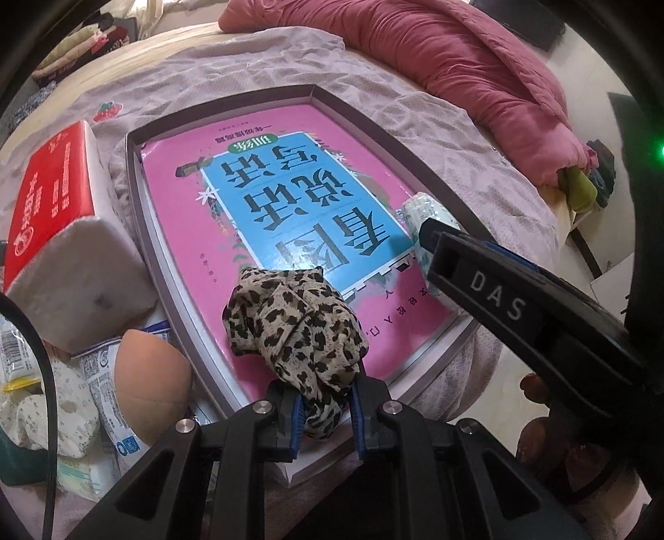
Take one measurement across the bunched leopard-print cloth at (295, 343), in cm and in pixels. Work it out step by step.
Real size ≈ 4.1 cm
Endpoints: (269, 367), (343, 300)
Apparent size = √((343 - 269)² + (367 - 300)²) = 100 px
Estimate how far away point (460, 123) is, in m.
0.315
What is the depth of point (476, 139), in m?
0.318
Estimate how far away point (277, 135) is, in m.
0.220
